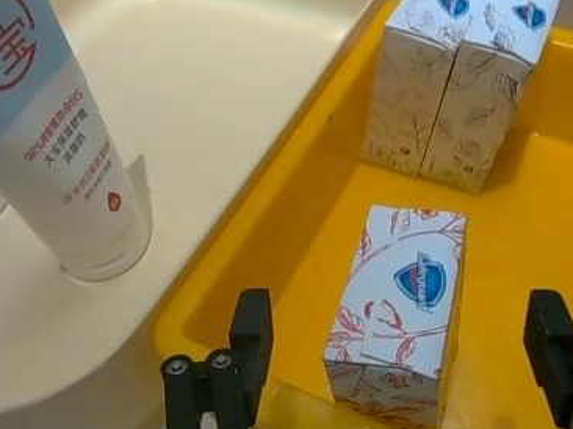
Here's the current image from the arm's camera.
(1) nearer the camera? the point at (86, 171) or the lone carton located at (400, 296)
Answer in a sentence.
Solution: In the comparison between the point at (86, 171) and the lone carton located at (400, 296), the closer to the camera is the lone carton located at (400, 296).
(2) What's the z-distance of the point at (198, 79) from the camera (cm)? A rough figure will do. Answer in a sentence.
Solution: The z-distance from the camera to the point at (198, 79) is 43 centimetres.
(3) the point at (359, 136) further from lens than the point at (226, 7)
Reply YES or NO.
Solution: NO
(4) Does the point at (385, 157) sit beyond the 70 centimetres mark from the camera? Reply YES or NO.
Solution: NO
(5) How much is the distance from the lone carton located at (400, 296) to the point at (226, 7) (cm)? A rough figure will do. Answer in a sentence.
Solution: The distance separating the lone carton located at (400, 296) and the point at (226, 7) is roughly 34 centimetres.
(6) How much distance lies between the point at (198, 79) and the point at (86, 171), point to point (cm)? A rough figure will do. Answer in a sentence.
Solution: As the crow flies, the point at (198, 79) to the point at (86, 171) is 16 centimetres.
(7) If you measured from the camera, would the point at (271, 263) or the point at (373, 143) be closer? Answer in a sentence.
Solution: Between the point at (271, 263) and the point at (373, 143), the lens is nearest to the point at (271, 263).
